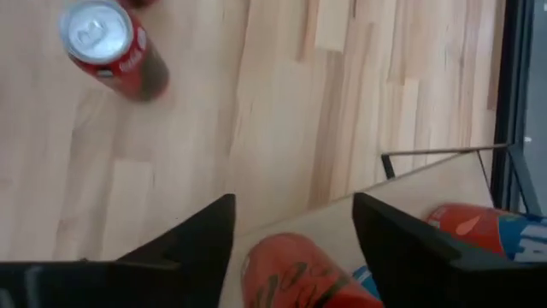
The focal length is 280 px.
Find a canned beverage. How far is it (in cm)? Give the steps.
Pixel: (108, 46)
Opposite edges: (95, 77), (137, 19)
Apparent size = √((137 − 95)² + (77 − 19)²) = 72 px
Actual size ≈ 5.9 cm
Distance = focal length × actual size ÷ apparent size = 280 × 5.9 ÷ 72 = 22.9 cm
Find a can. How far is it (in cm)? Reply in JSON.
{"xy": [509, 233], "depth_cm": 15.9}
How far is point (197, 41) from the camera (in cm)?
35.0
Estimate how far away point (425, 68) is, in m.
0.400
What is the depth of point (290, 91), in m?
0.367
